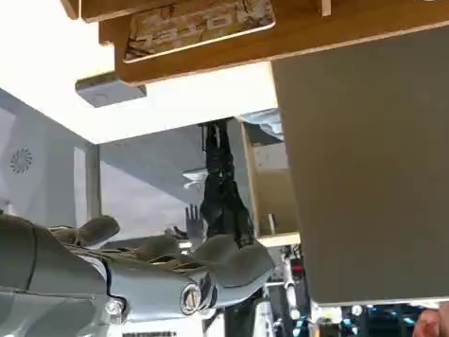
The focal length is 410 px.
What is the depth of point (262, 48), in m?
0.17
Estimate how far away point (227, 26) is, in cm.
13.7
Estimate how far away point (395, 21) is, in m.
0.16
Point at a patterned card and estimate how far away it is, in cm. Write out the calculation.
Position in the image: (215, 17)
Endpoints: (129, 38), (269, 3)
Apparent size = √((269 - 129)² + (38 - 3)²) = 144 px
Physical size ≈ 5.2 cm
Distance = focal length × physical size / apparent size = 410 × 5.2 / 144 = 14.8 cm
